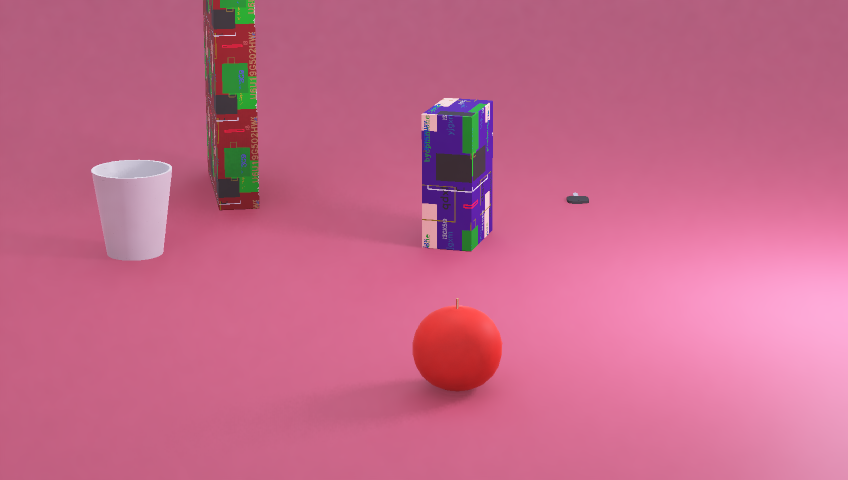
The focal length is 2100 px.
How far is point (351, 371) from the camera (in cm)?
201.3
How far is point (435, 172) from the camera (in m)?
2.404
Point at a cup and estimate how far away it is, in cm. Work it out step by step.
Position in the image: (133, 207)
Edge pixels: (99, 210), (167, 210)
Size in the image = 167 − 99 = 68 px
Physical size ≈ 7.6 cm
Distance = focal length × physical size ÷ size in the image = 2100 × 7.6 ÷ 68 = 234.7 cm
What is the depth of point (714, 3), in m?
4.138
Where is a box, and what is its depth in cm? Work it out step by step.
Position in the image: (457, 174)
Edge pixels: (457, 99), (457, 250)
Size in the image = 250 − 99 = 151 px
Physical size ≈ 17.6 cm
Distance = focal length × physical size ÷ size in the image = 2100 × 17.6 ÷ 151 = 244.8 cm
